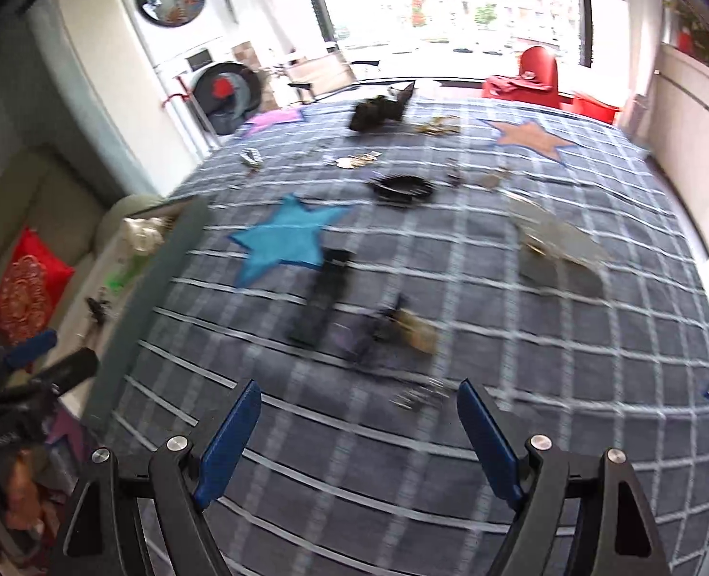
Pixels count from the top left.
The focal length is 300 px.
Operator: Quick one: depth of pixel (368, 89)? No need to be exact.
Robot: 1.4 meters
Operator: Need depth of pixel (389, 68) from the camera. No need to be exact.
Robot: 1.7 meters
Operator: Can you see whether pixel (284, 520) or pixel (336, 185) is farther from the camera?
Robot: pixel (336, 185)
Operator: Give me the range from the camera to pixel (458, 63). No need to be exact.
Robot: 1.5 meters
Operator: Which is farther away in this picture, pixel (264, 107) or pixel (311, 544)?
Robot: pixel (264, 107)
Operator: what's the real distance pixel (336, 185) to pixel (264, 107)
No need to be exact.
Robot: 2.0 meters
